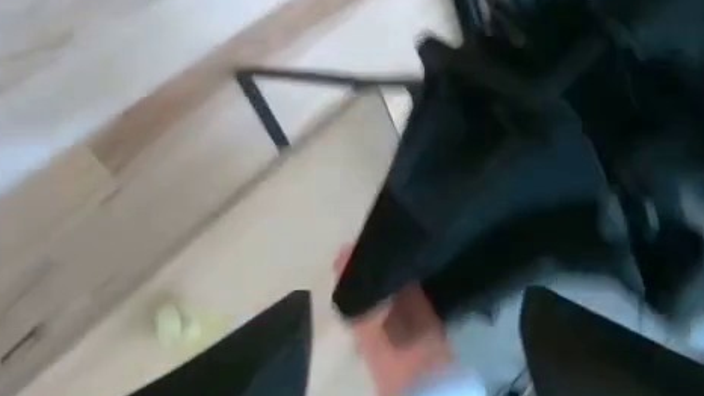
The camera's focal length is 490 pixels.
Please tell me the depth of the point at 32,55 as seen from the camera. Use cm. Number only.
29.2
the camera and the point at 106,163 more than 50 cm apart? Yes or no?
No
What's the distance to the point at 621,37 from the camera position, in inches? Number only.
4.3
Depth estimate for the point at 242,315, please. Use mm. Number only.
246
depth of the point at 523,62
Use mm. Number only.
114
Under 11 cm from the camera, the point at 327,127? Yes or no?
No
